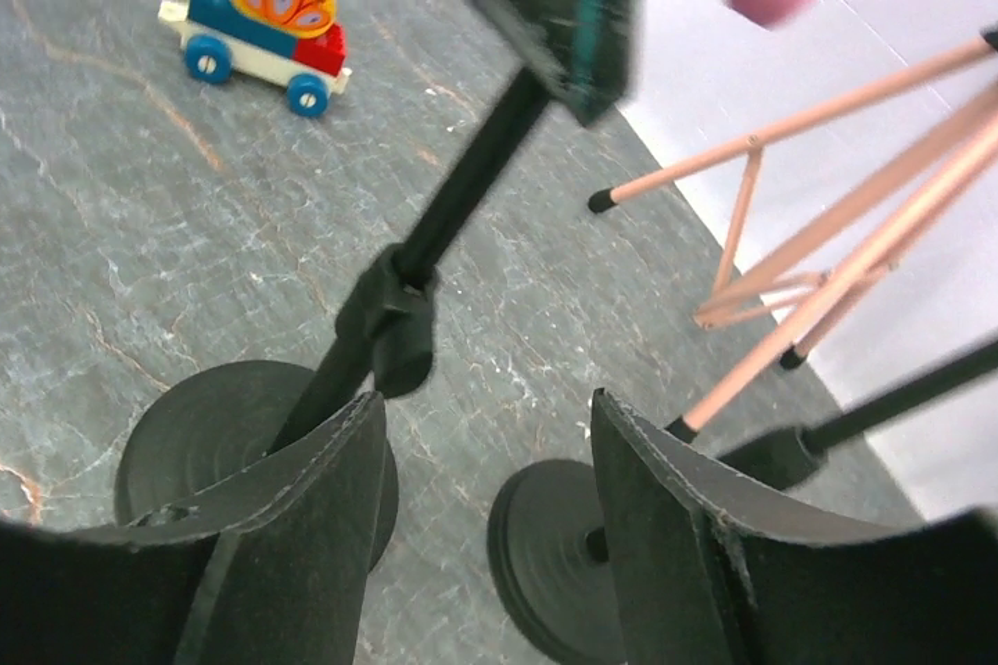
- If the robot turned its wrist camera as little as possible so that the toy train at <270, 40> just slipped out of view, would it turn left or right?
[A] left [B] right
- B
- If each object's y is its pixel distance from the top edge of the image, which is nearer zero, the black joint at <602, 204> or the toy train at <270, 40>?
[A] the toy train [B] the black joint
- A
- Suppose you skip the black joint at <602, 204> except when it is farther from the camera than the toy train at <270, 40>. Do you skip the black joint at <602, 204>?
[A] yes [B] no
- B
- To make 'the black joint at <602, 204> is ___ the camera than the toy train at <270, 40>' false, which would you put in the blank, closer to or farther from?
[A] farther from [B] closer to
- B
- If you swept your gaze across the photo from one side edge to the other, which edge, right or left, should you start from to reach the toy train at <270, 40> as early as possible?
[A] right [B] left
- B
